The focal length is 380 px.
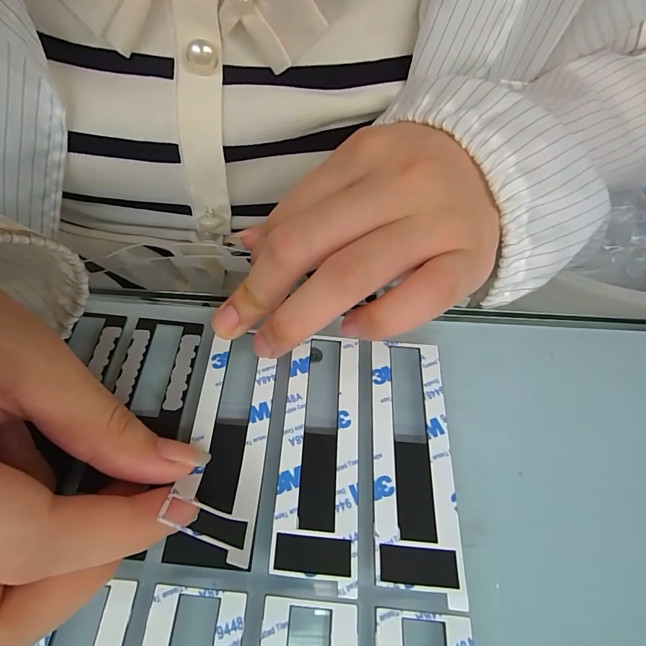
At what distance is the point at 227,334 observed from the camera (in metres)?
0.151

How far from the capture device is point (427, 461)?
0.134 meters

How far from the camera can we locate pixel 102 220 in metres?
0.220

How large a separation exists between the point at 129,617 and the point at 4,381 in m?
0.075

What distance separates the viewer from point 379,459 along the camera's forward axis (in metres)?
0.132

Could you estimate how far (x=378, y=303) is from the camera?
0.121 m

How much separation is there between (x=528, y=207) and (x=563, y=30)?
12.4 centimetres

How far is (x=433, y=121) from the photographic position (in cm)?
15.8

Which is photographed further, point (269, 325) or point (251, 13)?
point (251, 13)

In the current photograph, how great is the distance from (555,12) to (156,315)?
24.2 centimetres

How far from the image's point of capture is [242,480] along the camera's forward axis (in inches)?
4.74

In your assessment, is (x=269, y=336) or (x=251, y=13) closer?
(x=269, y=336)

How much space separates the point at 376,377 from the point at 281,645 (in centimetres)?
9.2

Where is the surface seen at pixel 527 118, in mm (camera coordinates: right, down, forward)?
(79, -79, 159)

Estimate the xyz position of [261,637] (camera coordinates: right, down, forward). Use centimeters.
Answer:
(-1.8, 9.0, 10.0)

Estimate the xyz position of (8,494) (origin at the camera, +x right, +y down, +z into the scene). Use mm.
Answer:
(-67, 37, 73)

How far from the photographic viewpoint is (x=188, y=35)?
6.76 inches

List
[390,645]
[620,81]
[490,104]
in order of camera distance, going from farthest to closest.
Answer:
[620,81], [490,104], [390,645]

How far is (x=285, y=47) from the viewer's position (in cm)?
17.3

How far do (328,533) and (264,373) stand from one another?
0.061 meters

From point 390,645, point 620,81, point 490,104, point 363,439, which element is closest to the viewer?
point 390,645

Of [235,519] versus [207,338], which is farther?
[207,338]

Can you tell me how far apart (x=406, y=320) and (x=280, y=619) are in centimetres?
9.6
